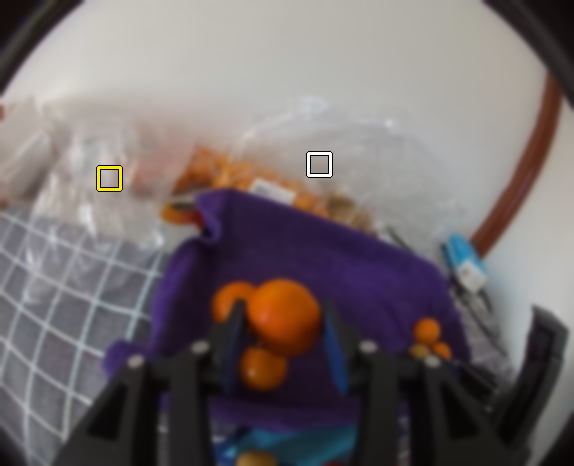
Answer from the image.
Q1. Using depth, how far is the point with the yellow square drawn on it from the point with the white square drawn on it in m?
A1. 0.276

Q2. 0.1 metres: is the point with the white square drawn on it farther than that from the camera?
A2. Yes

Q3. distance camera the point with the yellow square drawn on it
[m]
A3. 0.161

